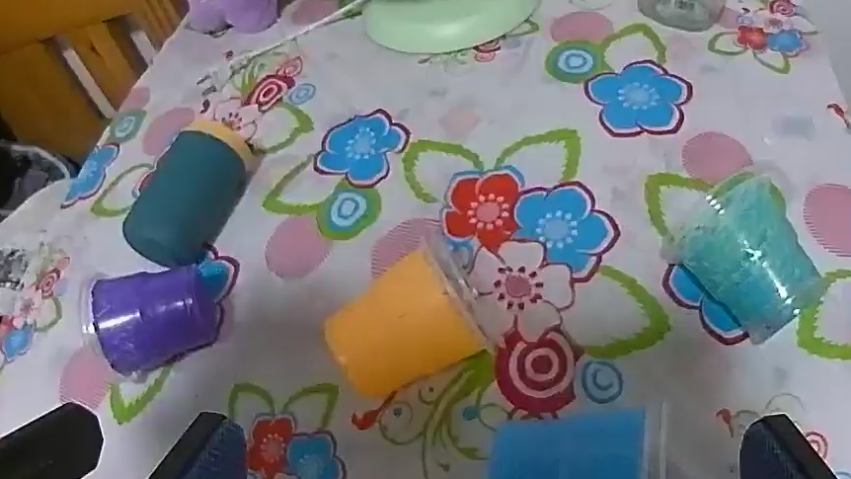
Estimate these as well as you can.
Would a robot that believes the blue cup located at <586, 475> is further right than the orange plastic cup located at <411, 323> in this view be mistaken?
No.
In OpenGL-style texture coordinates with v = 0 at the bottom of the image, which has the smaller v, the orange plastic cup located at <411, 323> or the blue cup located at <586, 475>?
The blue cup.
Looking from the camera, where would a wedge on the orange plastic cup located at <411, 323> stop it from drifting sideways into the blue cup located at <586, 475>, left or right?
Right.
